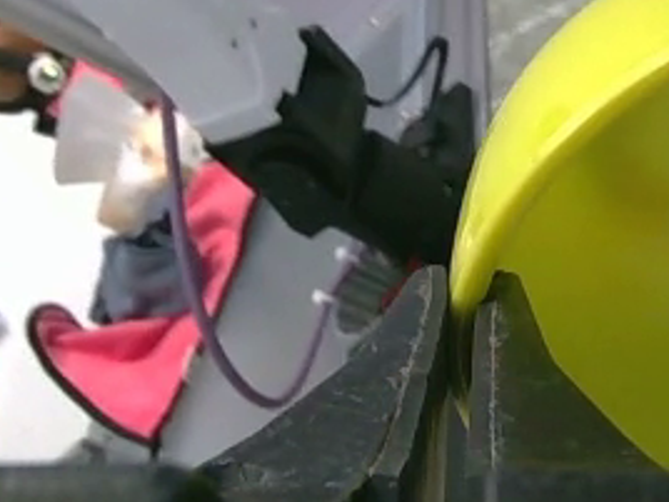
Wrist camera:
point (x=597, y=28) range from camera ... 13.2 cm
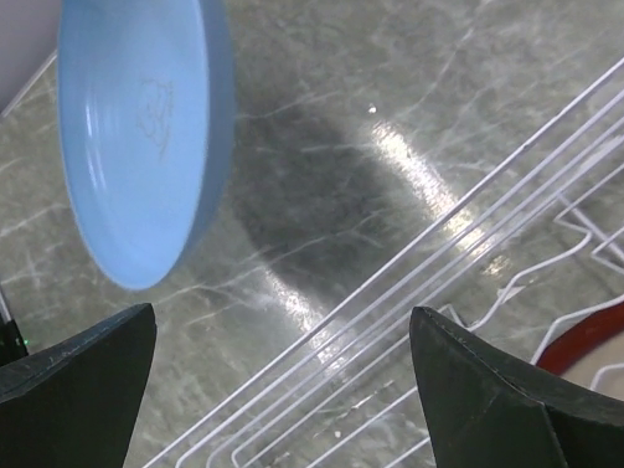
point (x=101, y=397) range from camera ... 10.7 cm
